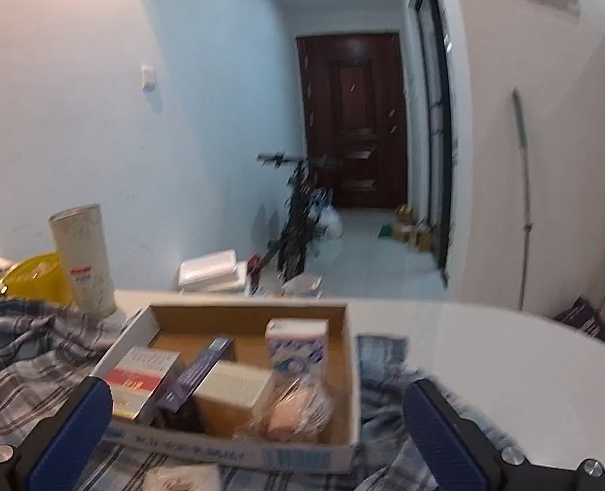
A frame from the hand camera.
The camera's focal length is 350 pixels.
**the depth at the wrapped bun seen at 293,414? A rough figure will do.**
Close to 0.23 meters.

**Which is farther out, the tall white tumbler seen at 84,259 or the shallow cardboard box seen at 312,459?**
It would be the tall white tumbler.

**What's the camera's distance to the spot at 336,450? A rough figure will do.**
Somewhere near 0.20 meters.

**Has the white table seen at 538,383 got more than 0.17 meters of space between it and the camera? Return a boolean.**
true

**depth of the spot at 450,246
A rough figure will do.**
Depth: 2.43 meters.

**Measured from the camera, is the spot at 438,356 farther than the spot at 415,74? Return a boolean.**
false

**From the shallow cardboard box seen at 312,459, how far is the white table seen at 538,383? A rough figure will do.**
0.27 meters

